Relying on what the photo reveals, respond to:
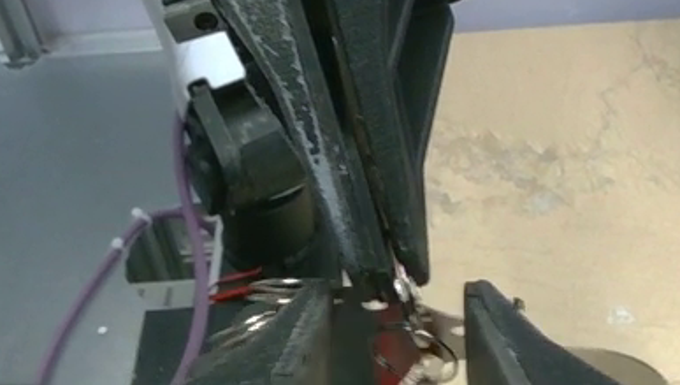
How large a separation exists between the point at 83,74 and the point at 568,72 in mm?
449

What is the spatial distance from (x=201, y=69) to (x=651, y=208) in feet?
1.112

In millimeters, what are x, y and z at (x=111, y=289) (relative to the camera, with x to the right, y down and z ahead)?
(-154, 65, 543)

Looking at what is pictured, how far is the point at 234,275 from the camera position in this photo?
0.528m

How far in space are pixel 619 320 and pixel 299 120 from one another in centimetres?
41.1

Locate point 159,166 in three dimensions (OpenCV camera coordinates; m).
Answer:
(-0.144, -0.022, 0.629)

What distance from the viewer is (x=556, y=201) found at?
0.567m

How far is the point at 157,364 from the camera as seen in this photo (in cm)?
49.7

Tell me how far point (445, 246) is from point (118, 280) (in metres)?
0.228

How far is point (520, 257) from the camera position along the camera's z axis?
533 mm

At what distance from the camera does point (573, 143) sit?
609 millimetres

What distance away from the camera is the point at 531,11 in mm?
741

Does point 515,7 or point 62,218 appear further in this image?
point 515,7

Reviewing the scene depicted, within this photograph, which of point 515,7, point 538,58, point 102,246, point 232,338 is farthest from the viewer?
point 515,7

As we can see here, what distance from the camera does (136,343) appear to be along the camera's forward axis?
51.0cm

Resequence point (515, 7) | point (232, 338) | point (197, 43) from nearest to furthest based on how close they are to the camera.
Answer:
point (197, 43), point (232, 338), point (515, 7)

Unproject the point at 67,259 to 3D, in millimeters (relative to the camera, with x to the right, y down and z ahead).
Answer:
(-192, 46, 566)

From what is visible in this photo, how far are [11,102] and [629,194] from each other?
0.537m

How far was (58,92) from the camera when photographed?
71.0 centimetres

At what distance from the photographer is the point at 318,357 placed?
11.2 cm

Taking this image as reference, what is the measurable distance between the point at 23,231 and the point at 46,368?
0.130 metres

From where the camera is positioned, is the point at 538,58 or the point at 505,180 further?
the point at 538,58

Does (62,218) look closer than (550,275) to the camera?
No
